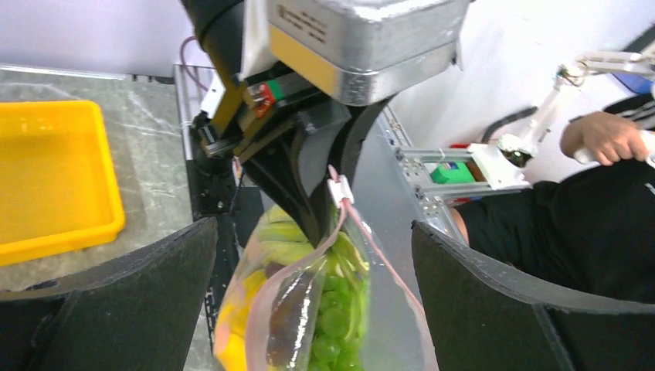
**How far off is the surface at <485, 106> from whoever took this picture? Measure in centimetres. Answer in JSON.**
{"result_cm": 186}

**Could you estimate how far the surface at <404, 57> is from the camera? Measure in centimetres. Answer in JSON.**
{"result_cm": 8}

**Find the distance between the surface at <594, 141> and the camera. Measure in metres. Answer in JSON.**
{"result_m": 0.76}

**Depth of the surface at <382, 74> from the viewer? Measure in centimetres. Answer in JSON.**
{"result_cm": 8}

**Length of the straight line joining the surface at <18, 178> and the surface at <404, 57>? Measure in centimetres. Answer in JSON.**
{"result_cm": 63}

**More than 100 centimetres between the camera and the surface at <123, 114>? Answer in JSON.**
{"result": false}

